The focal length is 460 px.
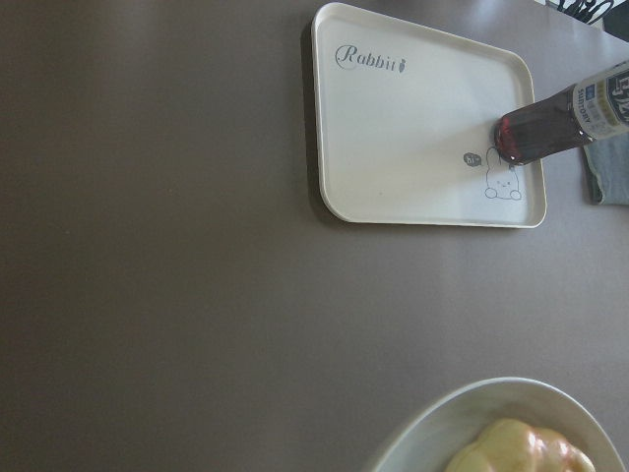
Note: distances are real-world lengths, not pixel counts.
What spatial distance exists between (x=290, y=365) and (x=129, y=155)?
21.5cm

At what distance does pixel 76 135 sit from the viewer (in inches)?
13.38

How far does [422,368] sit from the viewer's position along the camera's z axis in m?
0.45

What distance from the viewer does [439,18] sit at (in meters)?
0.53

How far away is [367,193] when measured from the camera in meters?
0.45

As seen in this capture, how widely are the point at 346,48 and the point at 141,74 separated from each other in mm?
204

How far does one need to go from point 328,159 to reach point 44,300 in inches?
10.22

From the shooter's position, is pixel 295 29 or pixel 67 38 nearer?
pixel 67 38

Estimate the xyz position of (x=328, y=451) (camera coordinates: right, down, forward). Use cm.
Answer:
(1.2, 18.7, 39.5)

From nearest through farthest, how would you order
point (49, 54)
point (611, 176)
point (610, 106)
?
point (49, 54), point (610, 106), point (611, 176)

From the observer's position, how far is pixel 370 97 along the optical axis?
46.7cm

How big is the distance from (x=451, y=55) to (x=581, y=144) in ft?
0.57

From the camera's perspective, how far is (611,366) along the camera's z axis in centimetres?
58.7

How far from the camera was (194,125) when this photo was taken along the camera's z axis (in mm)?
382

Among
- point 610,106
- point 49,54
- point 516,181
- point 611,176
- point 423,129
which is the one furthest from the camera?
point 611,176

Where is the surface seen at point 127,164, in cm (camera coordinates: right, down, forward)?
(-14.4, -5.5, 35.4)

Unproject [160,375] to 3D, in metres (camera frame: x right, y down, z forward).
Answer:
(-0.115, 0.104, 0.343)

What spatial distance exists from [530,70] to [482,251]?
0.865ft

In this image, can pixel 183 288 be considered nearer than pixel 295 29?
Yes

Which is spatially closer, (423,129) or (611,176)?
(423,129)

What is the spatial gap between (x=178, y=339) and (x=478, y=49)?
46.9 cm

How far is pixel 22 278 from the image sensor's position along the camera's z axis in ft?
1.02

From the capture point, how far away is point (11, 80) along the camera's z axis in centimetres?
32.6
